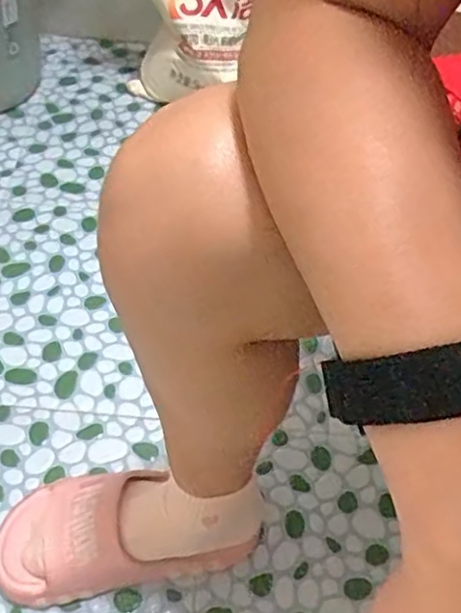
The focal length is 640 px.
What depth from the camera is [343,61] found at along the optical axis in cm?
22.0

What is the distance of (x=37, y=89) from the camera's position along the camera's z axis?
0.980 m

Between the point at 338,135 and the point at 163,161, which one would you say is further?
the point at 163,161

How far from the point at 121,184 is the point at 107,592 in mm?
450

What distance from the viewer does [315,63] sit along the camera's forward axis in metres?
0.223

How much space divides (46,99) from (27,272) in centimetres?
34.1

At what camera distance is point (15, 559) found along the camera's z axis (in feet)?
1.898

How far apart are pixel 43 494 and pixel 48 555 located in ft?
0.205

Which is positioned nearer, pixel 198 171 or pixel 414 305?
pixel 414 305

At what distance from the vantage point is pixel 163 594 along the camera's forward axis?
595 mm

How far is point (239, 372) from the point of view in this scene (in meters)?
0.343

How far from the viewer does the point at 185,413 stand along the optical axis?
0.390 metres

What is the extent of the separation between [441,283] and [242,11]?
2.663 ft

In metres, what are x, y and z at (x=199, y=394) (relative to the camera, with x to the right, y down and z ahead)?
(-0.018, 0.049, 0.362)

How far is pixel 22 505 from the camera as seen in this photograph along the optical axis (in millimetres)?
613

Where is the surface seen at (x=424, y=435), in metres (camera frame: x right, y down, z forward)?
(0.060, 0.040, 0.202)

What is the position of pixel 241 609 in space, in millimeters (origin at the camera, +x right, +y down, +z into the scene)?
(9, 274, 594)

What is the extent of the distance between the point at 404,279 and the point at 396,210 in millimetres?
23

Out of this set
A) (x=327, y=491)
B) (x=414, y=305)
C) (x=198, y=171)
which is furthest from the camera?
(x=327, y=491)

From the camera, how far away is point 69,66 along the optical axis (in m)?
1.050

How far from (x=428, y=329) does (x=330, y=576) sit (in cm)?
48.2

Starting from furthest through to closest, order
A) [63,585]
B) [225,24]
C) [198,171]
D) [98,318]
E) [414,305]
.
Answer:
1. [225,24]
2. [98,318]
3. [63,585]
4. [198,171]
5. [414,305]

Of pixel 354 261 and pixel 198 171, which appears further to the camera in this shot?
pixel 198 171
